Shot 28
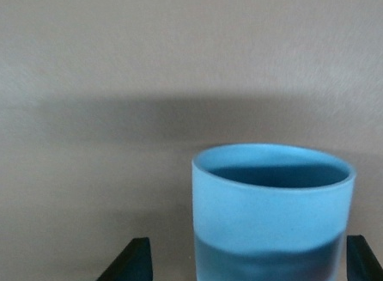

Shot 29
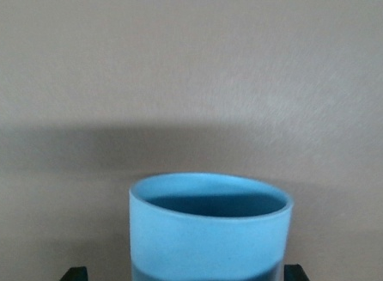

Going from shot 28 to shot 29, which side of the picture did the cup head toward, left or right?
left
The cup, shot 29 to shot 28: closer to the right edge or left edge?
right edge
